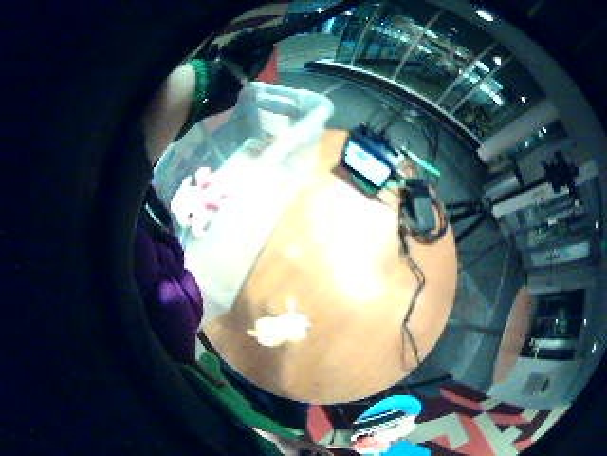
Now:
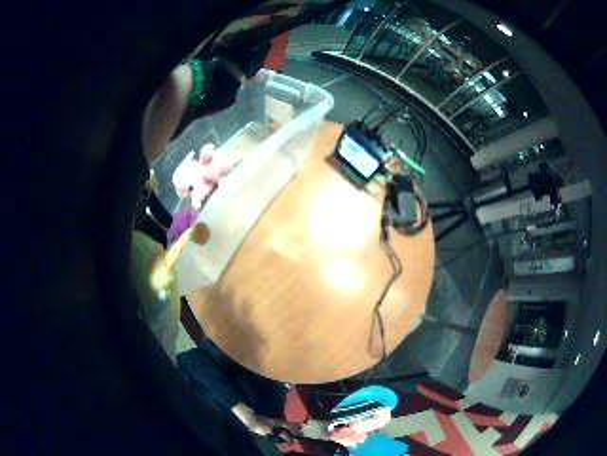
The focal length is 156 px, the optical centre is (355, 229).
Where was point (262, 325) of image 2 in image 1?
[282, 348]
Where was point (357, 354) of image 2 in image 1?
[387, 369]
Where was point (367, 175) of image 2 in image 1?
[378, 183]
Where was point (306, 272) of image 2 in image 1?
[324, 292]
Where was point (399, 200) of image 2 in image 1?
[415, 206]
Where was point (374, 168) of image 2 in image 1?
[386, 174]
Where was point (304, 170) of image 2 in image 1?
[310, 183]
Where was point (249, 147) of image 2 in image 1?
[249, 165]
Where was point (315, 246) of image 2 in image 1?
[332, 263]
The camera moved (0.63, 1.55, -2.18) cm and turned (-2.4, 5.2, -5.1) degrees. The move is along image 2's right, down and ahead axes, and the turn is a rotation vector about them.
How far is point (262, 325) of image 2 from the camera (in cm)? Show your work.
Match in image 1: (282, 348)
Lens distortion: too large to triangulate
Depth: about 24.9 cm
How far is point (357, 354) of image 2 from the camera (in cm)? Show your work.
Match in image 1: (387, 369)
Lens distortion: too large to triangulate
Depth: about 29.8 cm
